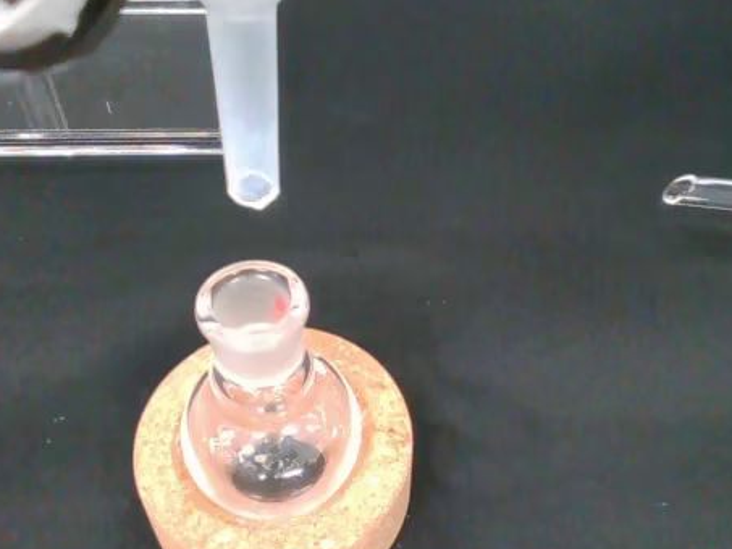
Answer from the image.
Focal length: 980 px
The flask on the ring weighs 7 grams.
Q1. what depth is the surface at <684, 341> at
No need to be exact. Don't use digits.
A1. thirty-four centimetres

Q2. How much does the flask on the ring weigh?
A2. The flask on the ring weighs 7 grams.

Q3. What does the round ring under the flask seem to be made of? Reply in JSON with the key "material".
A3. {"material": "cork"}

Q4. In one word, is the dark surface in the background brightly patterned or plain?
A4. Plain

Q5. Depth estimate for the round-bottom flask near <254, 391>, please. No need to be exact. Don't use digits.
A5. twenty-four centimetres

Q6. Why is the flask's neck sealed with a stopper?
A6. The flask's neck isn't sealed; its top is open.

